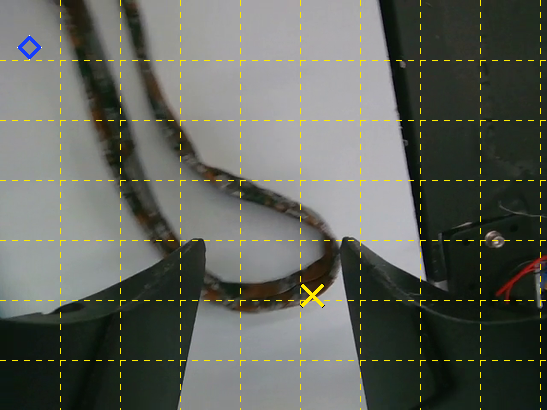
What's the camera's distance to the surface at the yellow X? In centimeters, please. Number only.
26.1
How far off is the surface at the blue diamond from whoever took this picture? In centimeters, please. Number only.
22.6
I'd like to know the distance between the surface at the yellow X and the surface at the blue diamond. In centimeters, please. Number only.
26.1
